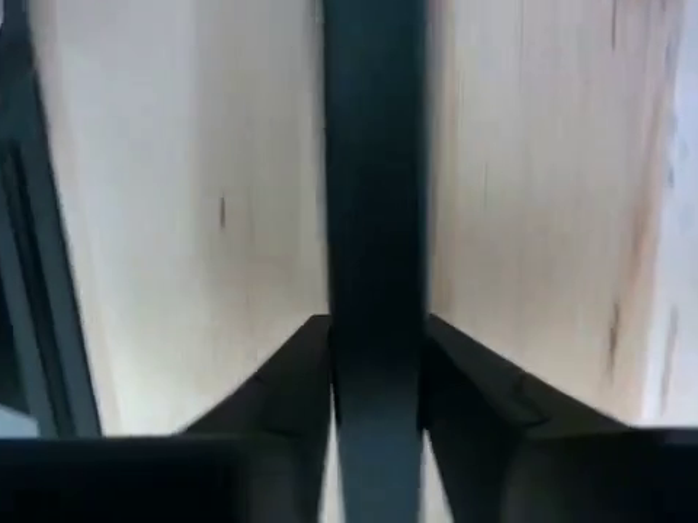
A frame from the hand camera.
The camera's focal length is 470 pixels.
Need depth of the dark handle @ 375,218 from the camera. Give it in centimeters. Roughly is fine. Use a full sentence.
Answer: Along the camera's viewing axis, the dark handle @ 375,218 is 8 centimeters out.
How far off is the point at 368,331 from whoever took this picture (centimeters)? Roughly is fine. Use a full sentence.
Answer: From the viewpoint of this photo, the point at 368,331 is 9 centimeters away.
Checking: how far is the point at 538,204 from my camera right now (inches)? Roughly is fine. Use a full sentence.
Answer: From where the picture was taken, the point at 538,204 is about 4 inches away.
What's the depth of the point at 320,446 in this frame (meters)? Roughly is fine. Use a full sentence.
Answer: The point at 320,446 has a depth from the camera of 0.08 meters.
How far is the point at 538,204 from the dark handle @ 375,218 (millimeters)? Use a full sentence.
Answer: Going straight from the point at 538,204 to the dark handle @ 375,218 covers 40 millimeters.
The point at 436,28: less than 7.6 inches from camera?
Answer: Yes.
